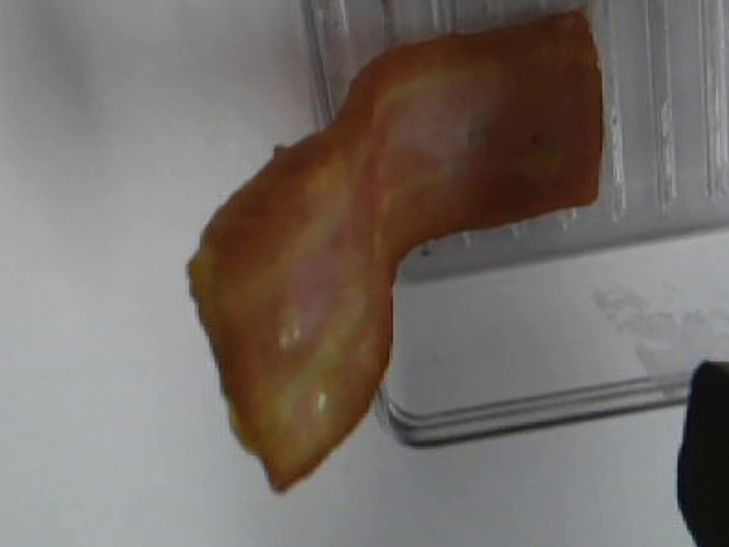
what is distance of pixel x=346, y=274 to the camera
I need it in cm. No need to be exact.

14 cm

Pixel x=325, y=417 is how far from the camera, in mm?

135 mm

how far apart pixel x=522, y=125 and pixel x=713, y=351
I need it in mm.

58 mm

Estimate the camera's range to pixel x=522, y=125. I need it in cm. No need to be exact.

19 cm

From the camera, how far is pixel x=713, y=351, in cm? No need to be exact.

18 cm

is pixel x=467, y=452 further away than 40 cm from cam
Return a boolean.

false

